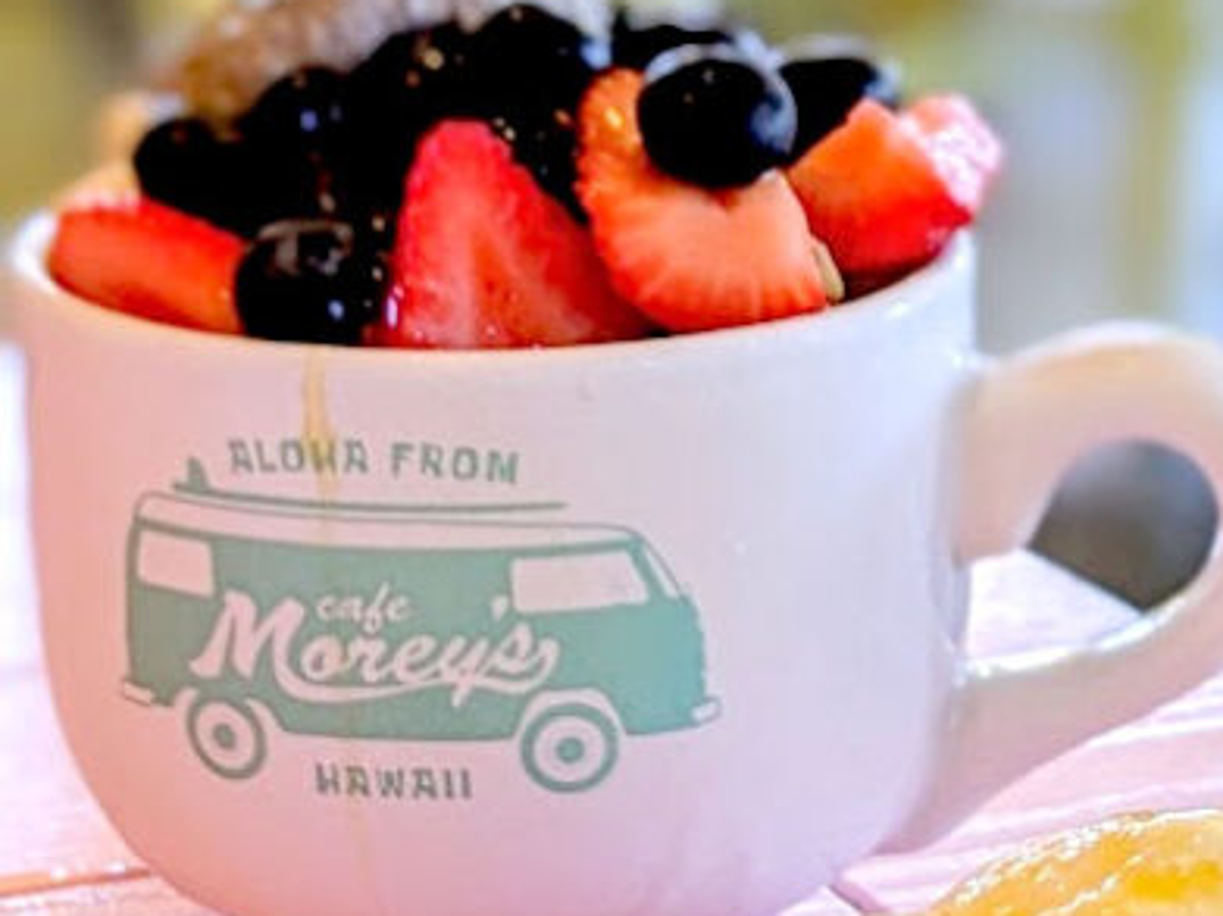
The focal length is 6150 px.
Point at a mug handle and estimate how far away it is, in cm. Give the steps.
Pixel: (1018, 495)
Endpoints: (927, 839), (1215, 348)
Apparent span = √((1215 - 927)² + (839 - 348)²) = 569 px
Actual span ≈ 5.8 cm
Distance = focal length · actual span / apparent span = 6150 · 5.8 / 569 = 62.7 cm
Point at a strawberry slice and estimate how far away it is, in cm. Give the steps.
Pixel: (492, 254)
Endpoints: (408, 179), (630, 342)
Apparent span = √((630 - 408)² + (342 - 179)²) = 275 px
Actual span ≈ 2.6 cm
Distance = focal length · actual span / apparent span = 6150 · 2.6 / 275 = 58.1 cm
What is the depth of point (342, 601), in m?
0.594
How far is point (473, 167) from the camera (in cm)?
59.8
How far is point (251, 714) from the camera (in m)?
0.602
